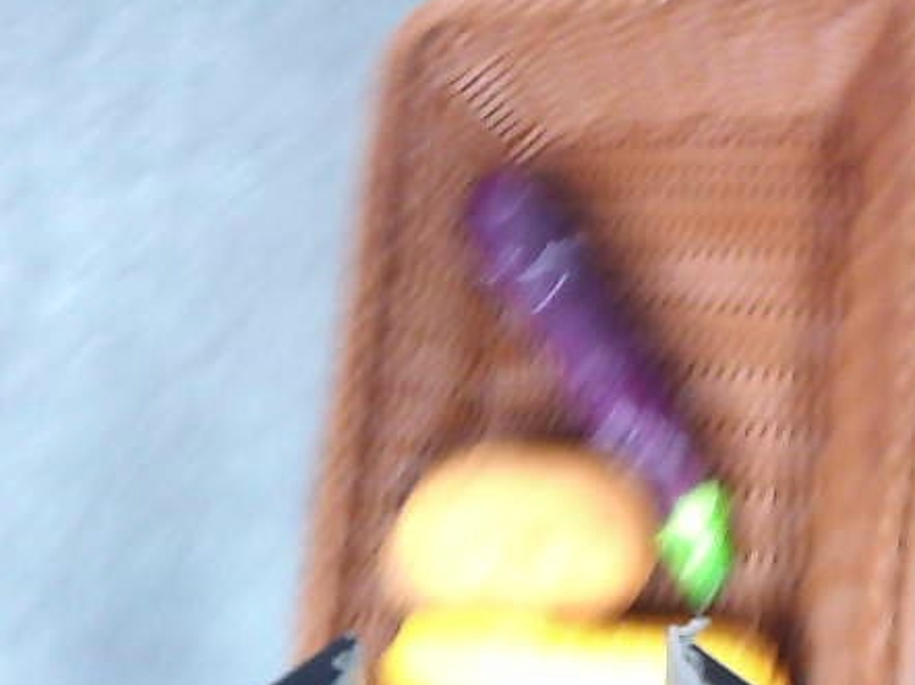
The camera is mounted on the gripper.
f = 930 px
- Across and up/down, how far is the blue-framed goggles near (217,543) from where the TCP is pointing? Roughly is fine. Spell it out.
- not in the image
